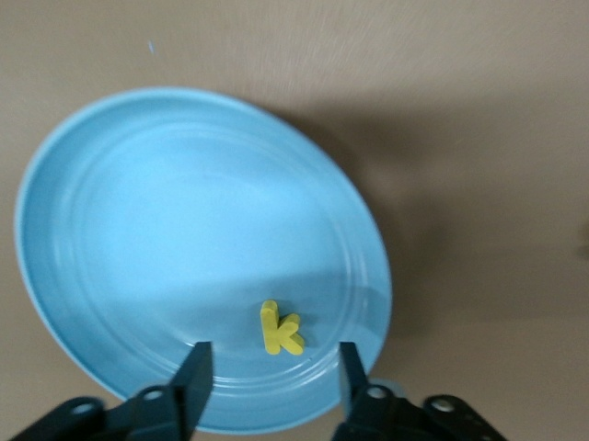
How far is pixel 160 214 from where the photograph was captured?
0.187 meters

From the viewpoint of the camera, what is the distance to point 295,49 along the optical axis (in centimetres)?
15.7

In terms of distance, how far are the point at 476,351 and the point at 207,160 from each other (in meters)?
0.176

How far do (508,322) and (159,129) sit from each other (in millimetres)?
201

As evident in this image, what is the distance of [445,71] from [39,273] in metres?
0.231

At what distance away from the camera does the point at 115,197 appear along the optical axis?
18.7cm

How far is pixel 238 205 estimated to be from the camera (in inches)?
7.01

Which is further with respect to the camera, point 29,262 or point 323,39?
point 29,262

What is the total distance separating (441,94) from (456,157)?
29mm

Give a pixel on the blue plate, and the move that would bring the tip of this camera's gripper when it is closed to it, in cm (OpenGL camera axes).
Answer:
(138, 231), offset (-7.6, 5.9, -2.9)

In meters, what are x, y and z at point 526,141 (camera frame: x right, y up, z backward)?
(0.101, 0.036, -0.156)

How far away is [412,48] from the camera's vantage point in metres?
0.150

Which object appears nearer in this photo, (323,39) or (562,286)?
(323,39)

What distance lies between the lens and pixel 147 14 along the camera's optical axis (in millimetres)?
162

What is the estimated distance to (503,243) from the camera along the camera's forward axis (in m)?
0.173

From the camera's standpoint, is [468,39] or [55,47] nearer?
[468,39]

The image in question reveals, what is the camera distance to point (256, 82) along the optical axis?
0.539 feet

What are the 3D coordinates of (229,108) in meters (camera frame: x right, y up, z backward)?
(-0.028, 0.048, -0.147)
